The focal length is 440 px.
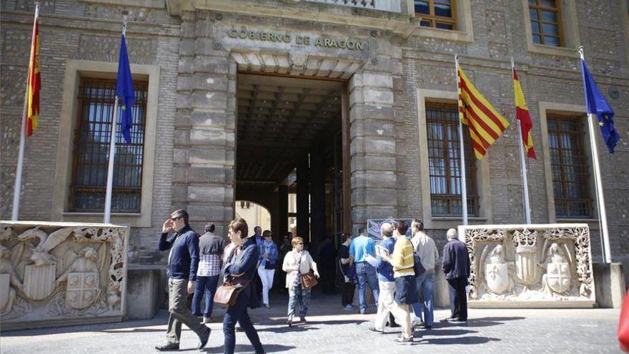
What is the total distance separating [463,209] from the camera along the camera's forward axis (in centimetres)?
1104

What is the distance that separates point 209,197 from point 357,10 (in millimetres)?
6284

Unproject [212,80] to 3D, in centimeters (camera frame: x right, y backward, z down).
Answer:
(-256, -1113, -242)

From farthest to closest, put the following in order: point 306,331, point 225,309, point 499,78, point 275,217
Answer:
point 275,217, point 499,78, point 225,309, point 306,331

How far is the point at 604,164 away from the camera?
14.2 meters

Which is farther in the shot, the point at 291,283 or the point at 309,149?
the point at 309,149

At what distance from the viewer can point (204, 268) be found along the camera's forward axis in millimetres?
7488

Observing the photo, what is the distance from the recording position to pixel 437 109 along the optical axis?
13.4 m

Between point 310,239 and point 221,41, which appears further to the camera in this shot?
point 310,239

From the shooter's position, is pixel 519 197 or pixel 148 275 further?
pixel 519 197

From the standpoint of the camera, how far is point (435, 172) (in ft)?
42.5

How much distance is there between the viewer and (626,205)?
46.4 ft

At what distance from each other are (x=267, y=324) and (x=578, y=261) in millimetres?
7113

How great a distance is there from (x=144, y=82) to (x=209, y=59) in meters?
1.89

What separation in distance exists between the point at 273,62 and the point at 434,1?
20.2 feet

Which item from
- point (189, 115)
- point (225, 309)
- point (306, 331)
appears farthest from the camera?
point (189, 115)

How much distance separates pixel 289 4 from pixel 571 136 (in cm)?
1024

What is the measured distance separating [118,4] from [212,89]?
3379mm

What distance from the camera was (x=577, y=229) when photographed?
33.1 ft

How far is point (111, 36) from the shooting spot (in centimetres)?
1123

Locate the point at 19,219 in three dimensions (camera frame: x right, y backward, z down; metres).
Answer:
(-6.66, -10.02, 0.95)

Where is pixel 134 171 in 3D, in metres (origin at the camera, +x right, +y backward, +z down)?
(-4.52, -11.16, -0.13)

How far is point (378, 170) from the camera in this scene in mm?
11789
